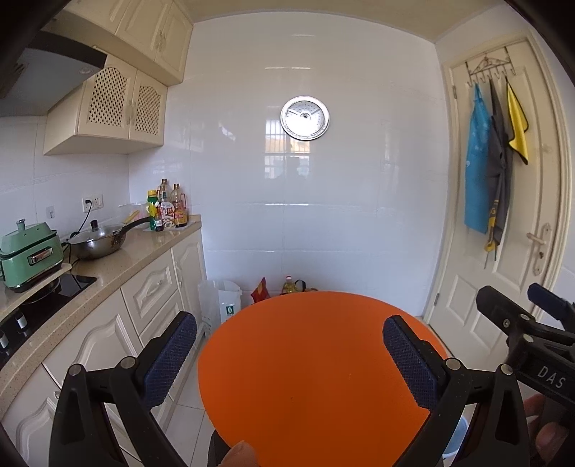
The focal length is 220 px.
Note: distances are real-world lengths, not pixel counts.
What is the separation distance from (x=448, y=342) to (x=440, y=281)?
48.2cm

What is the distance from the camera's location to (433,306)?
1.413m

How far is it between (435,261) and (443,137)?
90.3 centimetres

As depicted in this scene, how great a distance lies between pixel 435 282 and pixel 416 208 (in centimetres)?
62.4

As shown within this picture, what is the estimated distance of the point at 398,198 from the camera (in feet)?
4.028

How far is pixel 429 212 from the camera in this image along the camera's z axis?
1265 millimetres

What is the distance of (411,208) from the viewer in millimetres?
1252

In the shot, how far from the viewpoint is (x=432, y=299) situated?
1.425 meters

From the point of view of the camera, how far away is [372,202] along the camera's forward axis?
1227 millimetres

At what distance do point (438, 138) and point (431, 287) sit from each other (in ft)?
3.632

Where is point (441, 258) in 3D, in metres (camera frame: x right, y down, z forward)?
(1.179, 0.123, 1.353)

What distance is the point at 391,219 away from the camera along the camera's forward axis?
1263 millimetres

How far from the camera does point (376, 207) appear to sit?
4.060 feet

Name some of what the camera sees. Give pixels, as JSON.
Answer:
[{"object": "green cooker", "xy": [31, 253]}, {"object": "white bag-lined bin", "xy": [221, 301]}, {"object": "round orange table", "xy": [309, 363]}, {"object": "red snack packet", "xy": [261, 289]}, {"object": "yellow oil bottle", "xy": [289, 285]}, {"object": "wok", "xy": [99, 240]}]

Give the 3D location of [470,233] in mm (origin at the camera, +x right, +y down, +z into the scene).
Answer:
(1253, -55, 1094)
